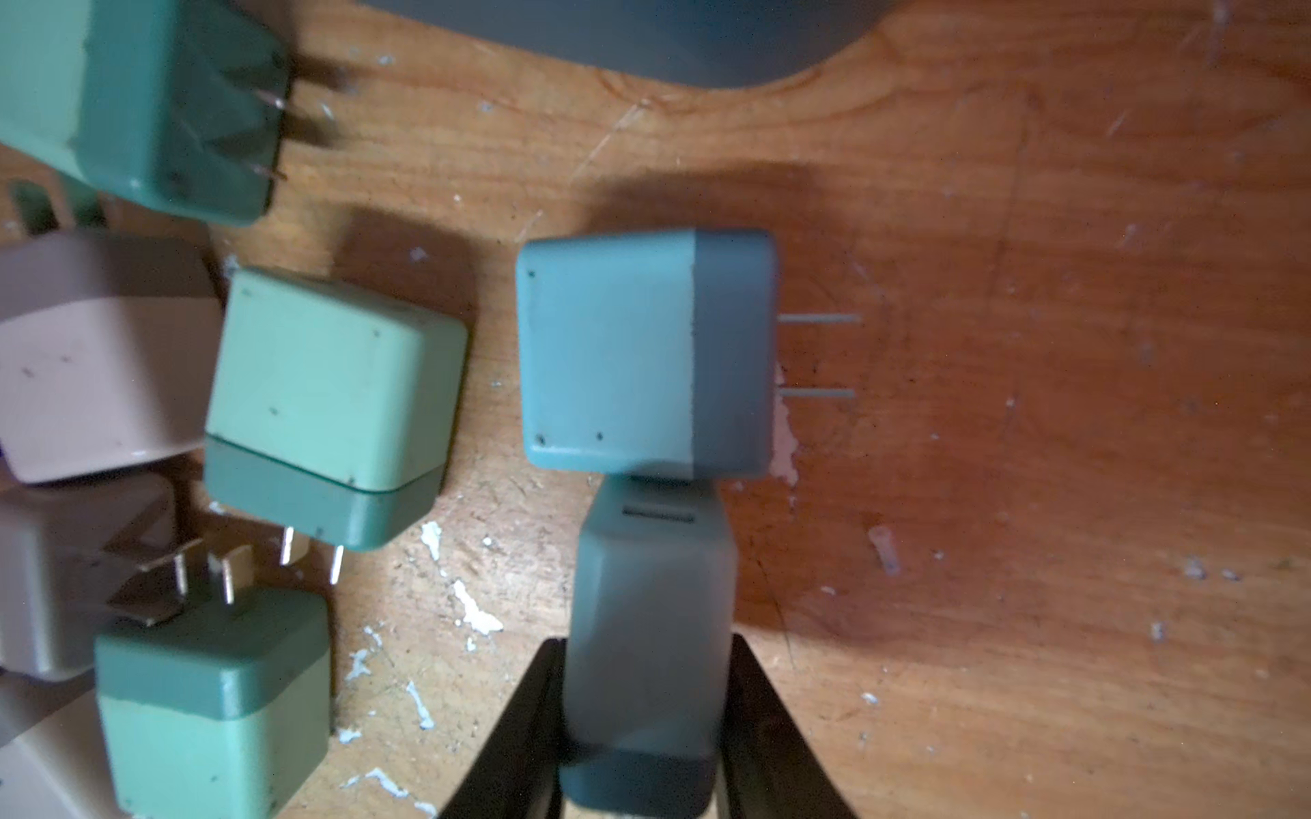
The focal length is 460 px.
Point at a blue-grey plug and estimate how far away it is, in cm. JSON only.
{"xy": [650, 602], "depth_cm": 6.9}
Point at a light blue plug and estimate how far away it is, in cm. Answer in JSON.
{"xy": [609, 346], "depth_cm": 8.0}
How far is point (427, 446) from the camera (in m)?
0.101
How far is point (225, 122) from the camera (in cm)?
9.5
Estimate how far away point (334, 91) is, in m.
0.106
